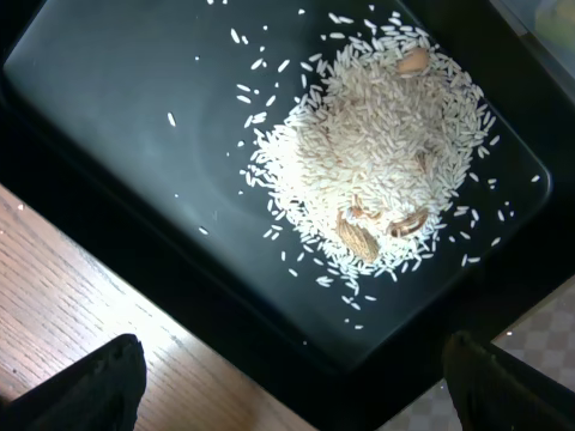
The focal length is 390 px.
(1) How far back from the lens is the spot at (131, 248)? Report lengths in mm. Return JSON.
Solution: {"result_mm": 192}
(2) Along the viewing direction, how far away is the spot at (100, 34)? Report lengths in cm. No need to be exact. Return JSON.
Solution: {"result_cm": 18}
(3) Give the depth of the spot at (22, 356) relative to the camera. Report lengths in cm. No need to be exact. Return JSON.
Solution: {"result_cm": 24}
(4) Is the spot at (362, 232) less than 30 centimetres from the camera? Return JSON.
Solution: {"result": true}
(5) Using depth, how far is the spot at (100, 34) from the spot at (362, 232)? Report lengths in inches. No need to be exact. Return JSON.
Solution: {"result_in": 6}
